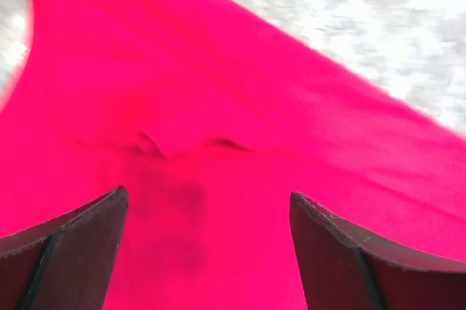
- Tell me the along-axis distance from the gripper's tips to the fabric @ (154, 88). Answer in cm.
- 10.8 cm.
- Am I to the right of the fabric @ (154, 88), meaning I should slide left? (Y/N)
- Y.
